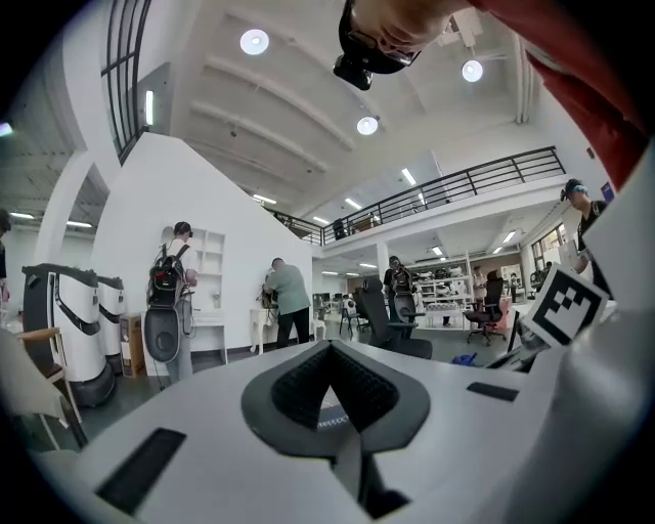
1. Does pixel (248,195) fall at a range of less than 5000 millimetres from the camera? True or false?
true
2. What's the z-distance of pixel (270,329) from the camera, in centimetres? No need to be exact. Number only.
215
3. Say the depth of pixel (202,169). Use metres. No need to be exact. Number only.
1.74
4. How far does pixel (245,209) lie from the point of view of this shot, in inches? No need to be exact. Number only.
89
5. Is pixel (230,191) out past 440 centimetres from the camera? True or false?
false
